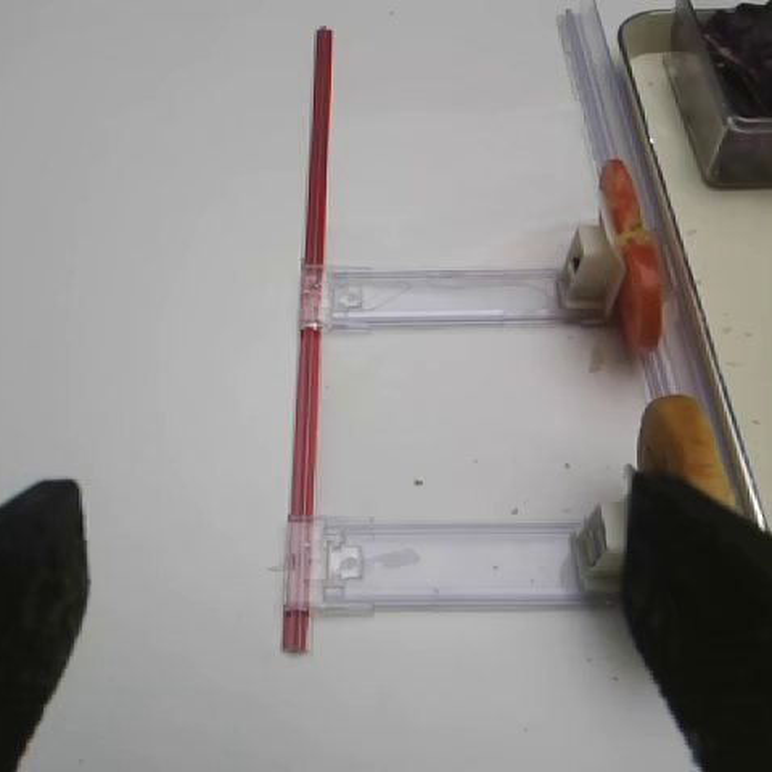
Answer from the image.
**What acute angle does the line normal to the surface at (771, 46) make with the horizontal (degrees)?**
63

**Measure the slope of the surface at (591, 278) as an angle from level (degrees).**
89

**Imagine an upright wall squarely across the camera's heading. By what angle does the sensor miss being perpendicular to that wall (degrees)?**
30

